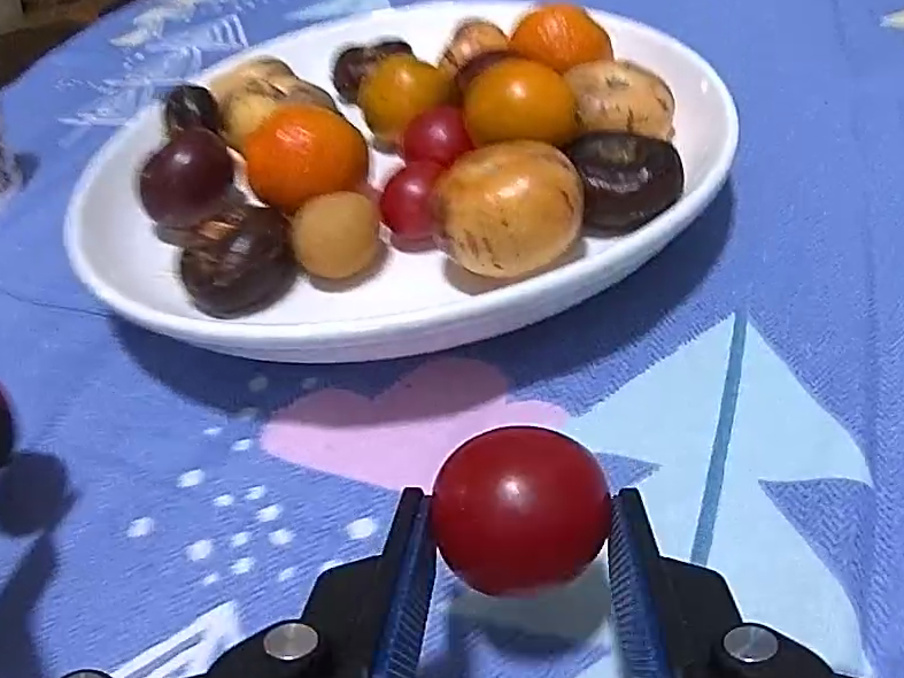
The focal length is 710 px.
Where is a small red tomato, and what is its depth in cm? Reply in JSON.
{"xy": [522, 499], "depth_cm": 11.0}
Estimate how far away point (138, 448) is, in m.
0.189
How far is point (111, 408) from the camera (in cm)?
20.1
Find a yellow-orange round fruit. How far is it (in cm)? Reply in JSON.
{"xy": [561, 37], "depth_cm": 27.1}
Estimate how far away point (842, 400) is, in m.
0.187
